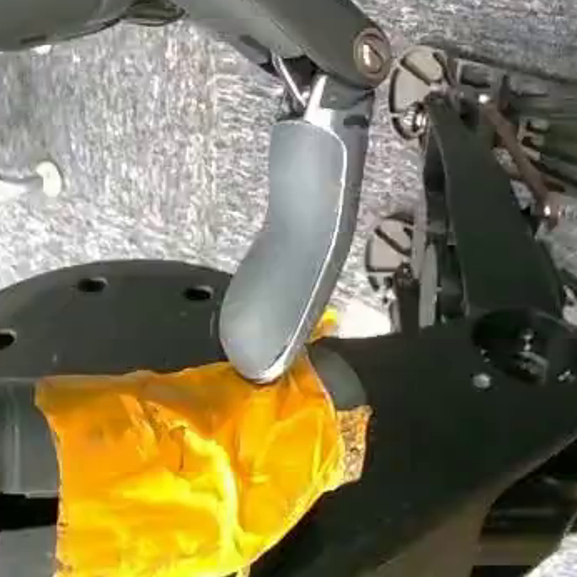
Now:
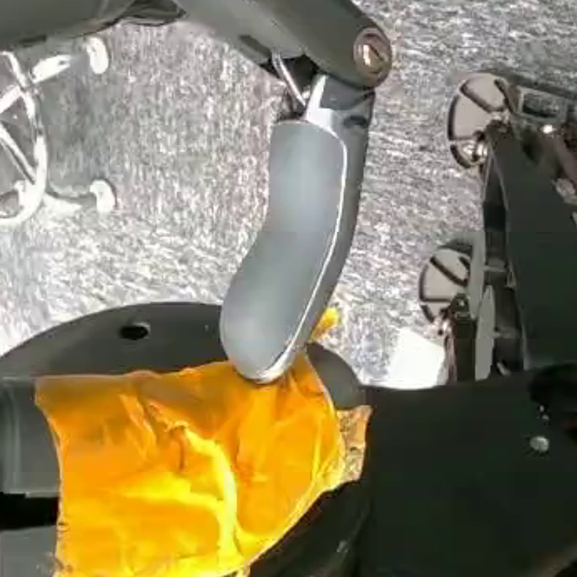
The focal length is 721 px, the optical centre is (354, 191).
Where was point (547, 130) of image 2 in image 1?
[483, 100]
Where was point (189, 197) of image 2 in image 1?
[137, 177]
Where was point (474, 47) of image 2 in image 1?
[413, 21]
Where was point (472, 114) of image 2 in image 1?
[412, 86]
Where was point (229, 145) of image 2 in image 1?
[175, 123]
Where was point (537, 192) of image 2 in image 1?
[477, 161]
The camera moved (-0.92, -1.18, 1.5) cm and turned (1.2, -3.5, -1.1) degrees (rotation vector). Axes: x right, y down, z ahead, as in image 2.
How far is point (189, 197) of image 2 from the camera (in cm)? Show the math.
In image 1: (137, 177)
Lens distortion: small
Corrected for the turn = (137, 177) rotated by (-1.2, 3.5, 1.1) degrees = (184, 189)
Shift in y = 189 − 197 = -8 px, too small to triangulate
Estimated depth ≈ 82.2 cm
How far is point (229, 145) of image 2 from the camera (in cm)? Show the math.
In image 1: (175, 123)
Lens distortion: small
Corrected for the turn = (175, 123) rotated by (-1.2, 3.5, 1.1) degrees = (223, 136)
Shift in y = 136 − 145 = -9 px, too small to triangulate
Estimated depth ≈ 76.6 cm
